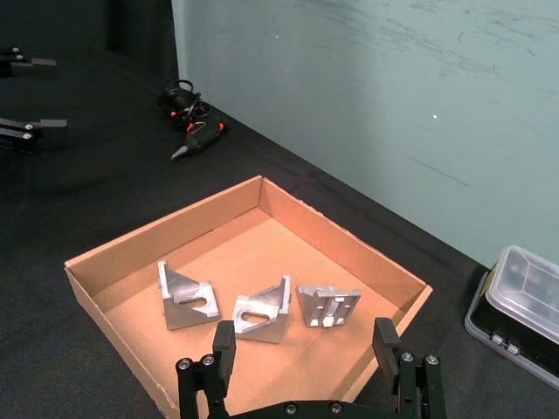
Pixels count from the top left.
the surface at x=240, y=119 depth (inches)	38
depth at the surface at x=192, y=56 (inches)	39
straight-line distance the surface at x=240, y=119 to the surface at x=192, y=56 (inches)	10
dist the surface at x=404, y=360 to the surface at x=56, y=346 (inches)	9
